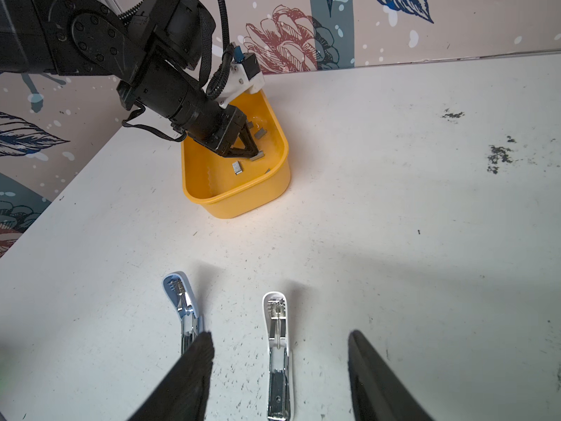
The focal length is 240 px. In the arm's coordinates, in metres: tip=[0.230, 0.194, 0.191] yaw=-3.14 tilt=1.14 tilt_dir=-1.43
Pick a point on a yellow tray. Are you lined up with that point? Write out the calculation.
Yellow tray: at (228, 193)
Spot straight below the gripper: (331, 375)
Error right in the picture ≈ -0.100 m
Error up in the picture ≈ 0.185 m
Picture right, in the arm's axes = (cos(yaw), sin(yaw)) = (cos(-3.14), sin(-3.14)) = (-1.000, -0.002)
Picture up, in the arm's axes = (-sin(yaw), cos(yaw)) = (0.002, -1.000)
Move = error right · picture right + error up · picture up = -0.100 · (-1.000, -0.002) + 0.185 · (0.002, -1.000) = (0.100, -0.185) m
Target = tip + move = (0.230, 0.194) + (0.100, -0.185) = (0.330, 0.009) m
Length of the move = √(0.100² + (-0.185)²) = 0.210 m
Lined up (within 0.02 m)? 0.210 ≥ 0.02, so no
